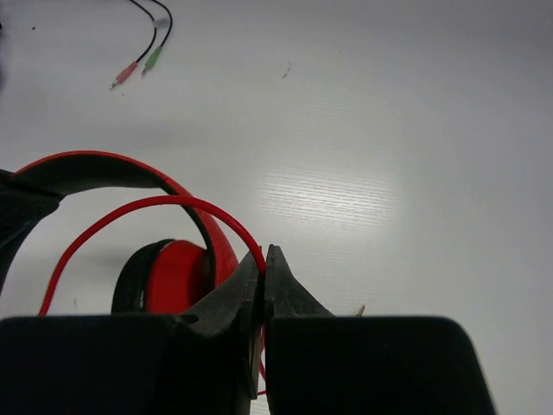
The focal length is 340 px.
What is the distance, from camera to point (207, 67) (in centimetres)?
45.0

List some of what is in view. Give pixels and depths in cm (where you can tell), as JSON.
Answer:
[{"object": "red ear cup", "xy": [177, 277], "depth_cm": 17.1}, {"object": "red cable", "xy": [157, 201]}]

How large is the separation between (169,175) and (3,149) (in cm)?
20.8

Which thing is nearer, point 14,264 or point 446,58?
point 14,264

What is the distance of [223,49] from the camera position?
0.456 m

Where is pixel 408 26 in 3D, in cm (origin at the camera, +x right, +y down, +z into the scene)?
(18.3, -25.9, 47.7)

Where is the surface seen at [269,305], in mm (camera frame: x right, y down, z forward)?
(-2, 24, 85)

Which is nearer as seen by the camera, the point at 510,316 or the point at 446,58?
the point at 510,316

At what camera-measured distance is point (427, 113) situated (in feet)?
1.484

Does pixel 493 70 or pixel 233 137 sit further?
pixel 493 70

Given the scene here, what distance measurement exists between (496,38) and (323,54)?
0.252 m

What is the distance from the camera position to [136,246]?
40.2 centimetres

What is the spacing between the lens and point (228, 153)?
0.429 m

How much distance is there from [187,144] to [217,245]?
10.87 inches

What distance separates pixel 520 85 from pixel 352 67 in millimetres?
237

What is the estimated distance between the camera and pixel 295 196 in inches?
16.63

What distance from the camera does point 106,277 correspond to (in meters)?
0.394

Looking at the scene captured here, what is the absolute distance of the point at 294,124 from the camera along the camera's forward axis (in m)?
0.440
